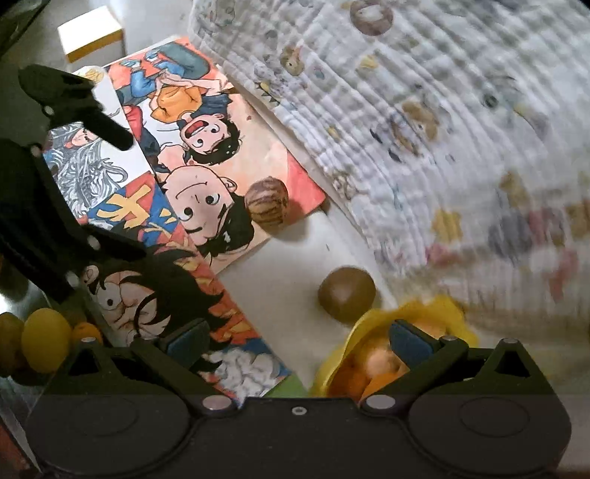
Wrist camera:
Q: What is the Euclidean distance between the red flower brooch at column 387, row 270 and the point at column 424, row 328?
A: red flower brooch not found
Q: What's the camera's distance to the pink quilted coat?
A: not in the image
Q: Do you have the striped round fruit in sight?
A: yes
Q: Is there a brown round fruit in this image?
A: yes
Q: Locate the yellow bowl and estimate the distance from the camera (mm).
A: column 355, row 333, 195 millimetres
